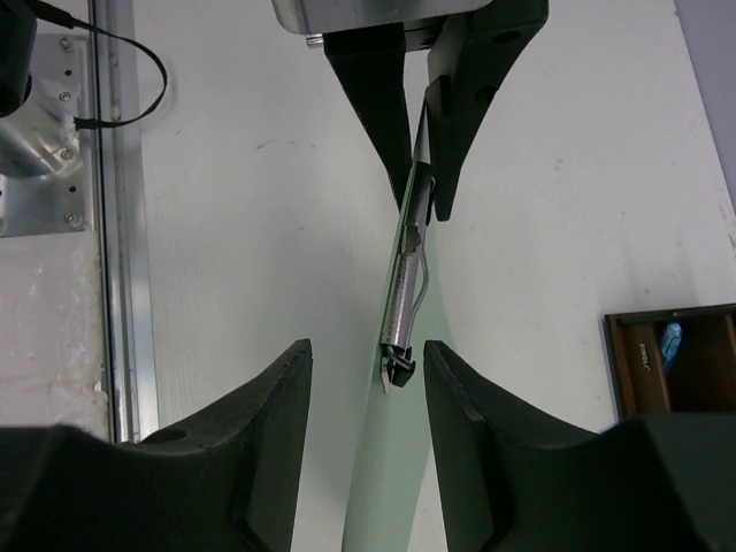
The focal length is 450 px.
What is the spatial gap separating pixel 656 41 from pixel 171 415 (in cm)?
73.6

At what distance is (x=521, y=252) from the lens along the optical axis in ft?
1.641

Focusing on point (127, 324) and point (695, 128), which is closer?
point (127, 324)

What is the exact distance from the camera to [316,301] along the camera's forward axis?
44.6 cm

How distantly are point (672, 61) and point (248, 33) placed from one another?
0.546 metres

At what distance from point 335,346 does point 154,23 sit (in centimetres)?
38.6

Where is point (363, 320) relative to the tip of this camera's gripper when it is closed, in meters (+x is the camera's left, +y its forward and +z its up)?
(0.008, 0.303, -0.018)

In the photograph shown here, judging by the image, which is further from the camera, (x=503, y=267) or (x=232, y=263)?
(x=503, y=267)

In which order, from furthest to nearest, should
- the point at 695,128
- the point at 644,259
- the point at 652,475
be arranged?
the point at 695,128
the point at 644,259
the point at 652,475

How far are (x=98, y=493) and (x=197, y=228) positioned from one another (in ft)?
1.411

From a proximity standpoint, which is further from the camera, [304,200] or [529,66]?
[529,66]

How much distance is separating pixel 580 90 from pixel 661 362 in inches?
13.37

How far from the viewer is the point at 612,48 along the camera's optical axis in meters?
0.581

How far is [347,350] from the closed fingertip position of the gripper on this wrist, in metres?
0.299

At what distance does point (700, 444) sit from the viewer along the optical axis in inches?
1.30

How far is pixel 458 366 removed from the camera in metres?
0.114

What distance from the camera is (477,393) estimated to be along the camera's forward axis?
0.095 metres

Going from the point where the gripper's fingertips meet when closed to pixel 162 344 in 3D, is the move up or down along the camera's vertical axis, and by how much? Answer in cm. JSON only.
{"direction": "down", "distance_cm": 3.6}

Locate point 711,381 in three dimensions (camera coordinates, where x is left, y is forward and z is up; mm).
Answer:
(-324, 429, -98)

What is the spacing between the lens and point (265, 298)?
1.432 feet

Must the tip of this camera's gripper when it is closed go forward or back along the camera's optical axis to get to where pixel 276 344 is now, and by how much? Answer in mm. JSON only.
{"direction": "forward", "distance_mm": 282}

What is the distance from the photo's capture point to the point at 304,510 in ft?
1.340

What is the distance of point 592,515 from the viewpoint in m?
0.043

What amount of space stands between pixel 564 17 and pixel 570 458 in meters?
0.678

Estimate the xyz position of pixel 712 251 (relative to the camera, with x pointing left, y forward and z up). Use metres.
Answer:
(-0.418, 0.551, 0.034)

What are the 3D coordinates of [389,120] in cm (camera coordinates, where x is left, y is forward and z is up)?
(-0.6, 16.5, 5.8)

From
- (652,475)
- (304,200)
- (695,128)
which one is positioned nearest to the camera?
(652,475)
